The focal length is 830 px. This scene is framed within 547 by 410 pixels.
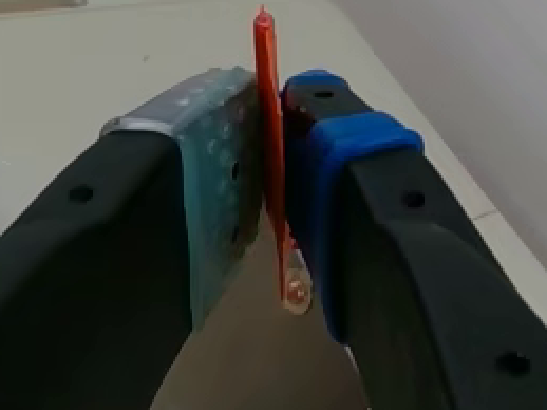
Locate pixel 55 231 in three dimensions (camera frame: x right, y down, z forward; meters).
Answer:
(-0.021, 0.002, 0.084)

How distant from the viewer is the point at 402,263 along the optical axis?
0.081 meters

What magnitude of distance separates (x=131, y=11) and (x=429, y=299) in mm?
576

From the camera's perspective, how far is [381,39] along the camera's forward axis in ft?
2.843

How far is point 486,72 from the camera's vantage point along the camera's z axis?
0.771 meters

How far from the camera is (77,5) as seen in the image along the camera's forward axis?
60.5 cm

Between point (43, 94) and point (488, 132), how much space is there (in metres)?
0.434

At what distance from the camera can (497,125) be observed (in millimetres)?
780

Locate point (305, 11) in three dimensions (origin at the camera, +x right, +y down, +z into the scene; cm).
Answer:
(2.7, -16.5, 69.4)

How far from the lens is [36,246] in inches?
3.20

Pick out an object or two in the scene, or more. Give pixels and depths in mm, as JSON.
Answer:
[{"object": "orange handle", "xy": [269, 134], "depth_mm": 126}]

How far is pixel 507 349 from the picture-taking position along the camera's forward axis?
0.068 m

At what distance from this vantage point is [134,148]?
0.100m

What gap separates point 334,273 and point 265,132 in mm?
28
